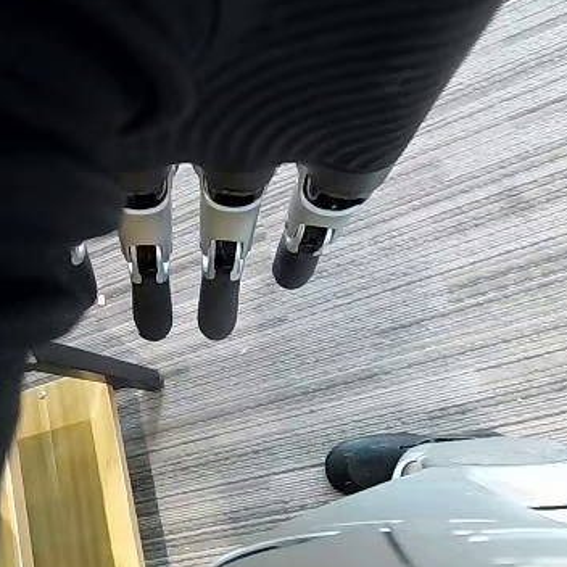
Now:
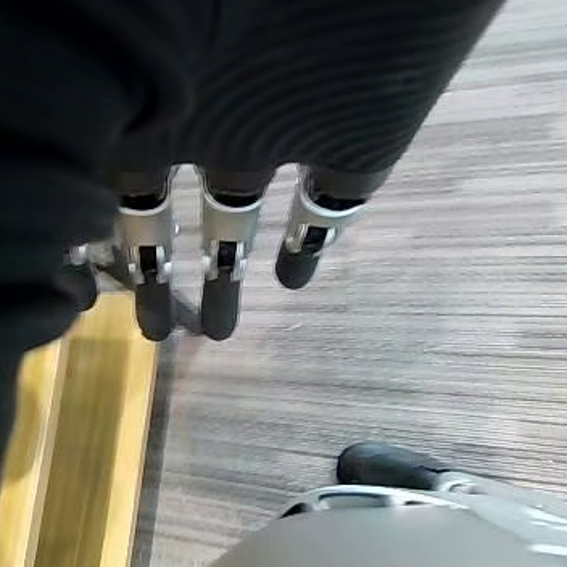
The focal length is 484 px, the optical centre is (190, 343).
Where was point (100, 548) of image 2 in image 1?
out of view
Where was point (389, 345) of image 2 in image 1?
[334, 339]
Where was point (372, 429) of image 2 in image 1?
[347, 424]
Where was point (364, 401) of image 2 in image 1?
[330, 400]
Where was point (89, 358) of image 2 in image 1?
[55, 449]
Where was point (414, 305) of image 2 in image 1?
[343, 294]
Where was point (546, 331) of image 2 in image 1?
[470, 278]
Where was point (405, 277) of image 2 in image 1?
[326, 272]
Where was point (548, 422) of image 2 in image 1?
[503, 363]
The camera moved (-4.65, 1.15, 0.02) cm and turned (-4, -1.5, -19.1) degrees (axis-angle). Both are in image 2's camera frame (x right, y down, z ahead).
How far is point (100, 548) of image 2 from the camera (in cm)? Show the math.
Same point in image 1: out of view, so can't triangulate
Depth ≈ 51.0 cm
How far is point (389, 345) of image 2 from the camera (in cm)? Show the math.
Same point in image 1: (334, 339)
Lens distortion: small
Without the rotation = (334, 339) rotated by (4, 1.5, 19.1) degrees = (347, 355)
Parallax in x = 347 - 389 = -42 px
Pixels from centre = 347 - 190 = 157 px
Depth = (focal length · move right - pixels from centre · move ahead) / parallax = (484 · (-4.65) - 157 · 0.02) / (-42) = (-2250.6 - 3.14) / (-42) = -2253.74 / (-42) = 53.7 cm
